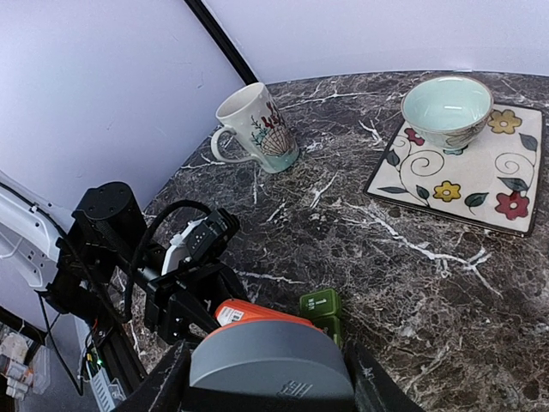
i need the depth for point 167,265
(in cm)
About 28.0 cm

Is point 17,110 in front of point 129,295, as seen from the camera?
No

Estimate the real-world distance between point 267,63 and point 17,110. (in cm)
About 69.6 cm

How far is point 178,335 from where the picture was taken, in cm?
About 26.4 cm

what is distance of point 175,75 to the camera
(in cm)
About 75.3 cm

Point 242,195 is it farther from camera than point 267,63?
No

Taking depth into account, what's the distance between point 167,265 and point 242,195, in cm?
About 26.3 cm

